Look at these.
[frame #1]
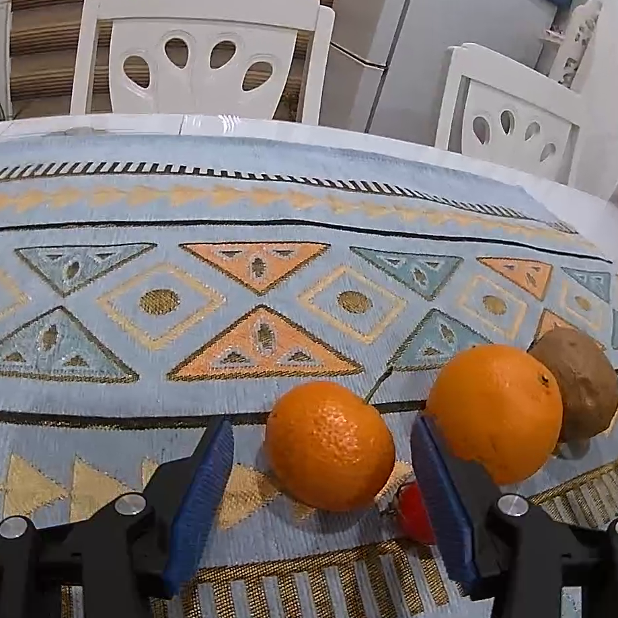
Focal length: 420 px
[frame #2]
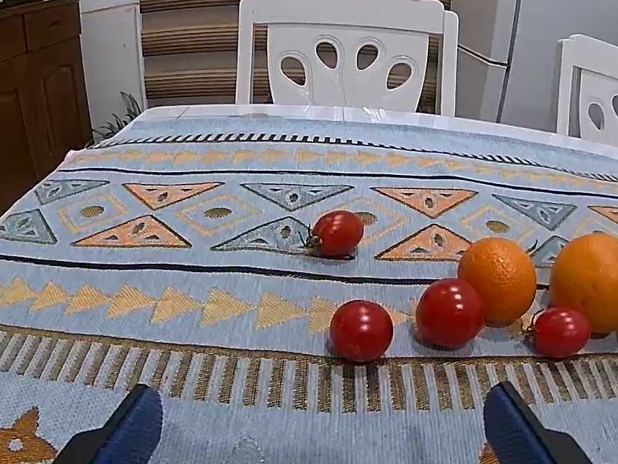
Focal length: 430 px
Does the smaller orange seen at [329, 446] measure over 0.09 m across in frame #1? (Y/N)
N.
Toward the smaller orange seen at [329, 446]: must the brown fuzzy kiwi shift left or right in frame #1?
Left.
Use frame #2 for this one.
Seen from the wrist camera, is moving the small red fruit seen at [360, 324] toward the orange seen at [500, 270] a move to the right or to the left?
Right.
